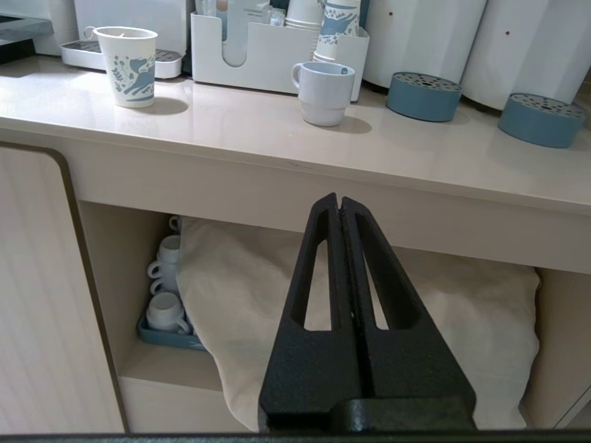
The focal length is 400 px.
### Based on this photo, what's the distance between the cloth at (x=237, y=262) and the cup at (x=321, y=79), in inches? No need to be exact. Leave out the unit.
15

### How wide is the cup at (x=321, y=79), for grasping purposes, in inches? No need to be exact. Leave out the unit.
3

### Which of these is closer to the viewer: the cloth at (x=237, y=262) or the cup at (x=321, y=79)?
cup

